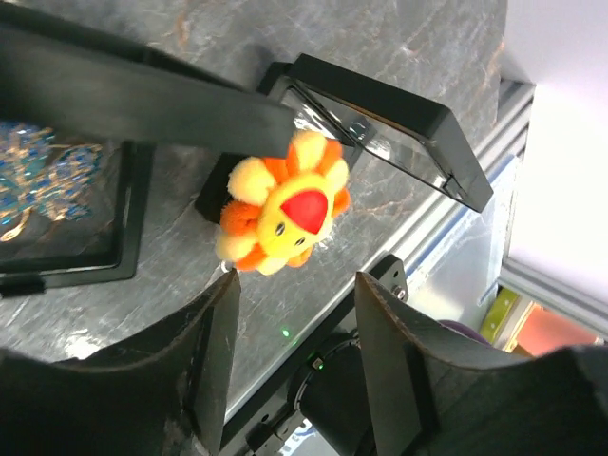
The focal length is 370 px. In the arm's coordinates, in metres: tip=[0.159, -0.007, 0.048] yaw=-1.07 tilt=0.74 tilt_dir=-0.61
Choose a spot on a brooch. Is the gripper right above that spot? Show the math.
Brooch: at (45, 176)
Spot straight below the gripper: (276, 264)
Error right in the image ≈ -0.066 m
Error up in the image ≈ 0.056 m
Image right, in the arm's axes = (cos(yaw), sin(yaw)) = (cos(-1.07), sin(-1.07)) = (0.480, -0.877)
Image up, in the arm's axes = (-sin(yaw), cos(yaw)) = (0.877, 0.480)
Move = error right × image right + error up × image up = -0.066 × (0.480, -0.877) + 0.056 × (0.877, 0.480) = (0.017, 0.085) m
Goal = tip + move = (0.159, -0.007) + (0.017, 0.085) = (0.176, 0.078) m
Length of the move = √(0.017² + 0.085²) = 0.087 m
Lined up (within 0.02 m)? 0.087 ≥ 0.02, so no
